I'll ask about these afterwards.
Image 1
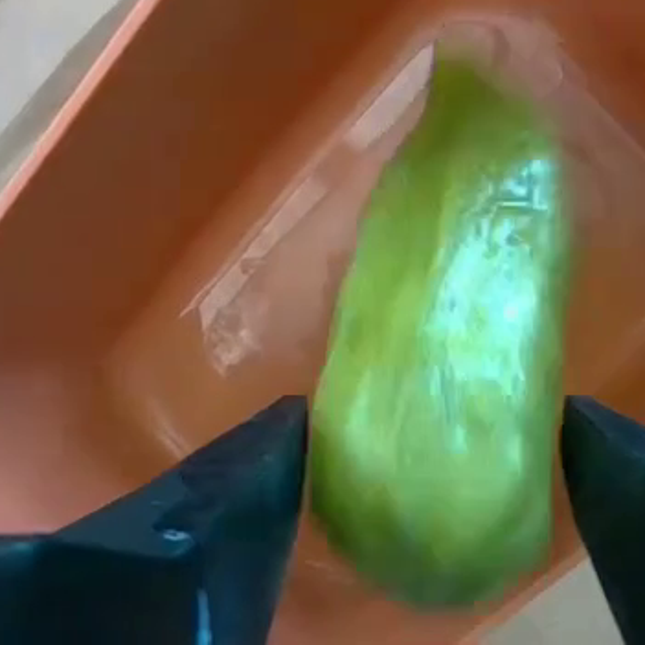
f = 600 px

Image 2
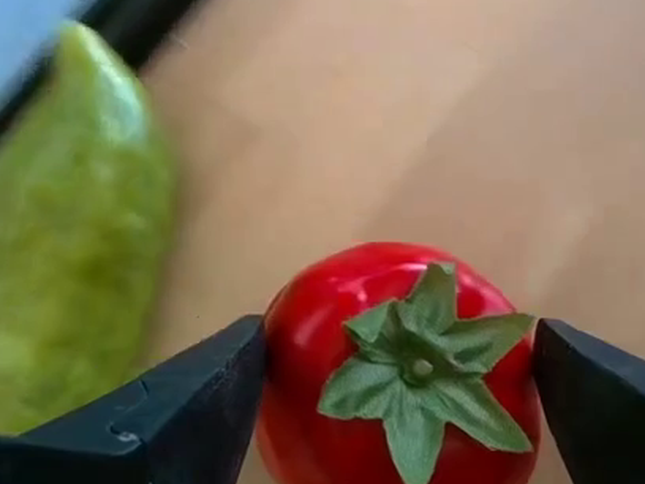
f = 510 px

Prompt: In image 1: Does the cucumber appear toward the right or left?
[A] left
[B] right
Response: B

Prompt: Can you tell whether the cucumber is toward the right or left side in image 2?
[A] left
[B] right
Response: A

